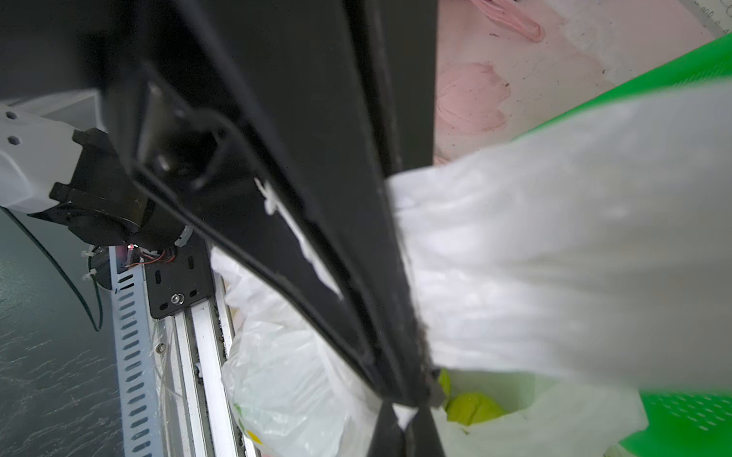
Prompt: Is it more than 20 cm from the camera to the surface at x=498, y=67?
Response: yes

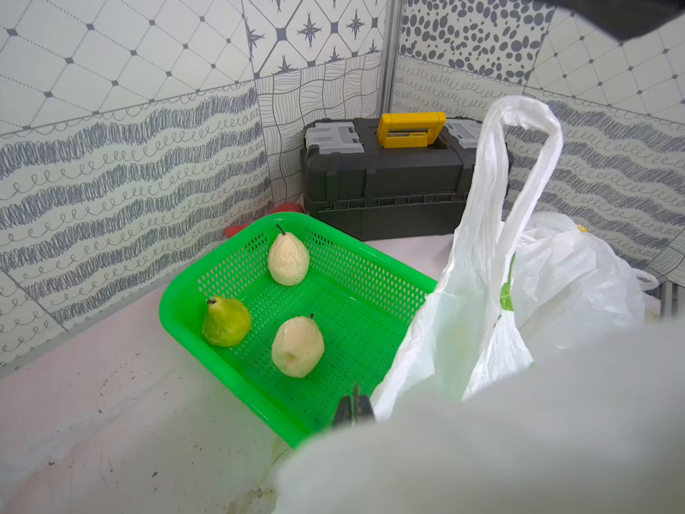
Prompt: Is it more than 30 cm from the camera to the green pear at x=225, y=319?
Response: yes

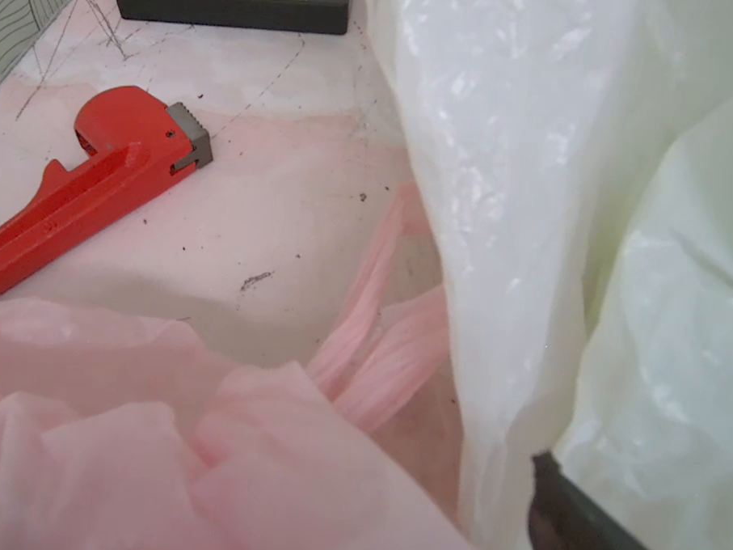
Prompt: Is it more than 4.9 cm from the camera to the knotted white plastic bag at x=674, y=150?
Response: yes

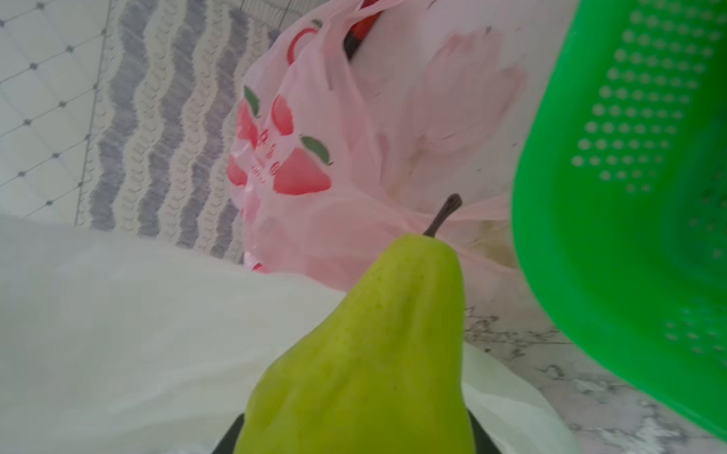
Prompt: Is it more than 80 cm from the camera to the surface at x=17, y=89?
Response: no

